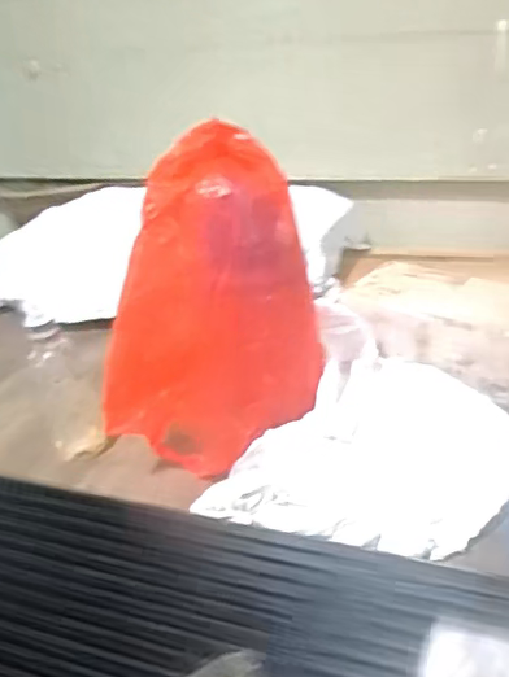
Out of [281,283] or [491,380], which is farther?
[491,380]

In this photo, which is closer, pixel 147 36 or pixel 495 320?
pixel 495 320

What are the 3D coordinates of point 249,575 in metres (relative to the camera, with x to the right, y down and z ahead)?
(-0.004, 0.199, 0.590)

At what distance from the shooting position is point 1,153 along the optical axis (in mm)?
1847

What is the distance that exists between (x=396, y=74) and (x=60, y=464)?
807 millimetres

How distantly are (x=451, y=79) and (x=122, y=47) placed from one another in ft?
3.305

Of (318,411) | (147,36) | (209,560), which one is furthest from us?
(147,36)

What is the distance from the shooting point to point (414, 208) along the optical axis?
1.192 m

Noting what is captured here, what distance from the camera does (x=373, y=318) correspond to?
830 mm

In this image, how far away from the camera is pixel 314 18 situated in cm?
121.1

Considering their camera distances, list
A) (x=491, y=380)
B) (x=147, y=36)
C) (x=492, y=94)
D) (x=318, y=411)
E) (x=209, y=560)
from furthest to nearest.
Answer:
(x=147, y=36), (x=492, y=94), (x=491, y=380), (x=318, y=411), (x=209, y=560)

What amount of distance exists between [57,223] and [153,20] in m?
0.864

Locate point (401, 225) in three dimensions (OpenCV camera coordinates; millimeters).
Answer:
(246, -188, 1207)

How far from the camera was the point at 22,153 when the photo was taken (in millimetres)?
1880

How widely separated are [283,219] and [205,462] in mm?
260

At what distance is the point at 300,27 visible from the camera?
1.219 meters

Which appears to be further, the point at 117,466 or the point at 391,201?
the point at 391,201

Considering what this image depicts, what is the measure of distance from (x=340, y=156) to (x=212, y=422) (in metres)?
0.665

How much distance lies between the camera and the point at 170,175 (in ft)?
2.017

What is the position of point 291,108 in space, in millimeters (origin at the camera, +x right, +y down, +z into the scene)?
(64, -377, 1232)

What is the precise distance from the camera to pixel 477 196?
1178mm

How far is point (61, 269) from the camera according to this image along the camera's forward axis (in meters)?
1.189

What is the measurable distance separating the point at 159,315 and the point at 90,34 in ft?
4.580
